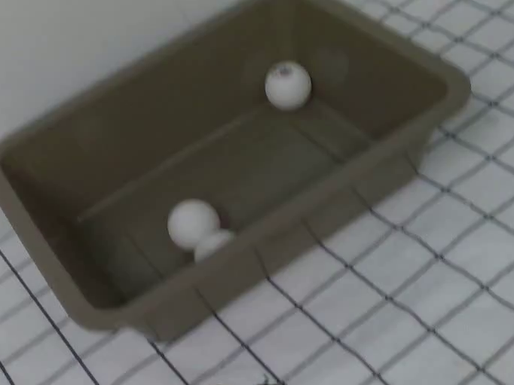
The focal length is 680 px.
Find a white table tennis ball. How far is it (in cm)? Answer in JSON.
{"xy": [286, 80], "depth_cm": 58.7}
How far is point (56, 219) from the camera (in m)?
0.55
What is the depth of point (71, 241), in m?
0.54
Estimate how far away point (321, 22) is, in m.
0.56
